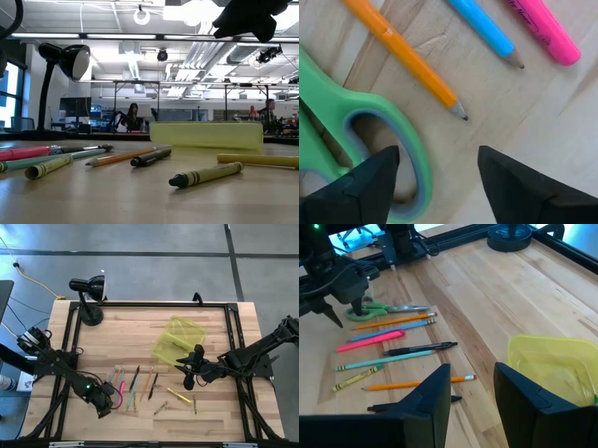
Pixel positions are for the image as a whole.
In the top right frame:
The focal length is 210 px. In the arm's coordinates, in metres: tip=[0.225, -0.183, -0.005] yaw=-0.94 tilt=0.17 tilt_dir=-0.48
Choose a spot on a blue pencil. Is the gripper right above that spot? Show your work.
Blue pencil: pixel (484, 29)
Where the gripper would land: (439, 157)
Offset right in the image ≈ 0.016 m
Offset up in the image ≈ 0.060 m
Image right, in the arm's axes = (cos(yaw), sin(yaw)) = (cos(-0.94), sin(-0.94)) = (0.590, -0.808)
Image up, in the arm's axes = (-sin(yaw), cos(yaw)) = (0.808, 0.590)
Move = offset right * image right + offset up * image up = 0.016 * (0.590, -0.808) + 0.060 * (0.808, 0.590) = (0.058, 0.022) m
New position = tip + move = (0.225, -0.183) + (0.058, 0.022) = (0.283, -0.161) m
Length of the move = sqrt(0.058^2 + 0.022^2) = 0.062 m
Lined up (within 0.02 m)? 0.062 >= 0.02, so no
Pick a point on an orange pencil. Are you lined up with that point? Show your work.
Orange pencil: pixel (406, 59)
Where the gripper would land: (439, 157)
Offset right in the image ≈ -0.017 m
Offset up in the image ≈ 0.048 m
Image right, in the arm's axes = (cos(yaw), sin(yaw)) = (cos(-0.94), sin(-0.94)) = (0.590, -0.808)
Image up, in the arm's axes = (-sin(yaw), cos(yaw)) = (0.808, 0.590)
Move = offset right * image right + offset up * image up = -0.017 * (0.590, -0.808) + 0.048 * (0.808, 0.590) = (0.029, 0.042) m
New position = tip + move = (0.225, -0.183) + (0.029, 0.042) = (0.254, -0.141) m
Length of the move = sqrt(0.029^2 + 0.042^2) = 0.051 m
Lined up (within 0.02 m)? 0.051 >= 0.02, so no
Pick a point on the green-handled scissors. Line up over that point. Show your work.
Green-handled scissors: pixel (307, 125)
Where the gripper would land: (439, 157)
Offset right in the image ≈ -0.060 m
Offset up in the image ≈ 0.021 m
Image right, in the arm's axes = (cos(yaw), sin(yaw)) = (cos(-0.94), sin(-0.94)) = (0.590, -0.808)
Image up, in the arm's axes = (-sin(yaw), cos(yaw)) = (0.808, 0.590)
Move = offset right * image right + offset up * image up = -0.060 * (0.590, -0.808) + 0.021 * (0.808, 0.590) = (-0.018, 0.061) m
New position = tip + move = (0.225, -0.183) + (-0.018, 0.061) = (0.207, -0.122) m
Length of the move = sqrt((-0.018)^2 + 0.061^2) = 0.064 m
Lined up before the move (within 0.02 m)? 0.064 >= 0.02, so no
